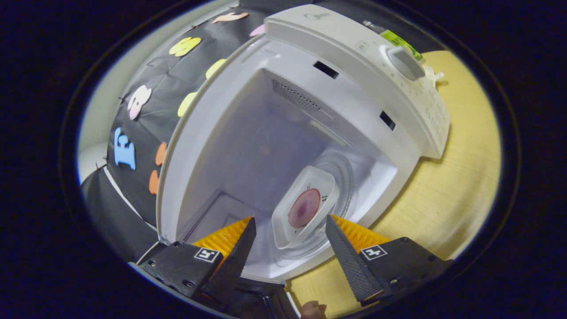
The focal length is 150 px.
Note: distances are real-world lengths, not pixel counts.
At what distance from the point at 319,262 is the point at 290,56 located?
28.7cm

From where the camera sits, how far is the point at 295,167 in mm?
422

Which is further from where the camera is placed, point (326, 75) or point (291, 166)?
point (291, 166)

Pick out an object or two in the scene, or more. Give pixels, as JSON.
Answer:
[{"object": "food tray", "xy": [304, 212]}, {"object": "microwave oven", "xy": [354, 75]}]

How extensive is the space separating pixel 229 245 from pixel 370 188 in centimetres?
16.7

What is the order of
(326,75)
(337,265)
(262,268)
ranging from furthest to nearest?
1. (262,268)
2. (337,265)
3. (326,75)

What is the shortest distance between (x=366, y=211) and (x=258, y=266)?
226 mm

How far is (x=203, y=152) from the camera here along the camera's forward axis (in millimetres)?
108

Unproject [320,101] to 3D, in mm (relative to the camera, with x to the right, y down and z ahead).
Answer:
(29, -55, 101)

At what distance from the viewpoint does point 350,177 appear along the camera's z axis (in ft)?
0.66

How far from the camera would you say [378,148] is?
11.4 cm

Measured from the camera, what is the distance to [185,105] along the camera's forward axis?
1.479 feet

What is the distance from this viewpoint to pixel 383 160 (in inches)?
5.36

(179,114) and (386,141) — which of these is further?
(179,114)

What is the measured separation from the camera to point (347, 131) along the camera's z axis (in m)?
0.13

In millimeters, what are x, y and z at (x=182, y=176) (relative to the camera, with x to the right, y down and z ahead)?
(-95, 14, 106)

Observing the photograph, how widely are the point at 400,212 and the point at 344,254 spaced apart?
0.11 m

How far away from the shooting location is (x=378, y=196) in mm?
132
